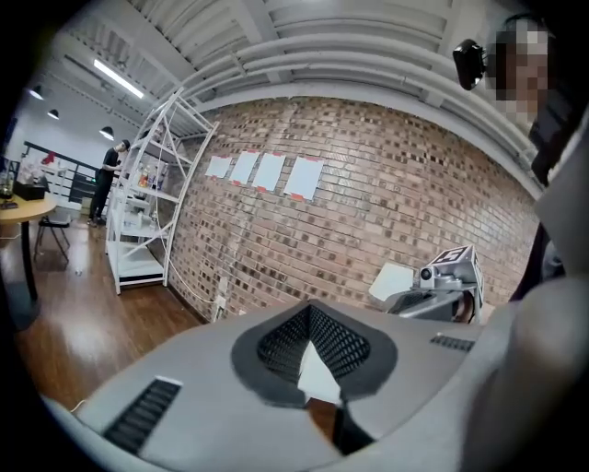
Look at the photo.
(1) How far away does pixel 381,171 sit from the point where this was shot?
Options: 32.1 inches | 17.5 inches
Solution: 32.1 inches
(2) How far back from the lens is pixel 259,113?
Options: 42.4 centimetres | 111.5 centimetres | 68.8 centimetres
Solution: 111.5 centimetres
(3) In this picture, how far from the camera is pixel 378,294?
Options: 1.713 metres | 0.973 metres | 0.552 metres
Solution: 0.552 metres
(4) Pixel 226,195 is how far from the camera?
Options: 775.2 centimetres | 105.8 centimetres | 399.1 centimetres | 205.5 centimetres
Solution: 105.8 centimetres
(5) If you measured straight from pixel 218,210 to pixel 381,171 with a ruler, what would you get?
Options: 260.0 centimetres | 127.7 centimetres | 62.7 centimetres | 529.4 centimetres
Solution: 127.7 centimetres
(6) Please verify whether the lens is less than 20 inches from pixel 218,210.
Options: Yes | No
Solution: No
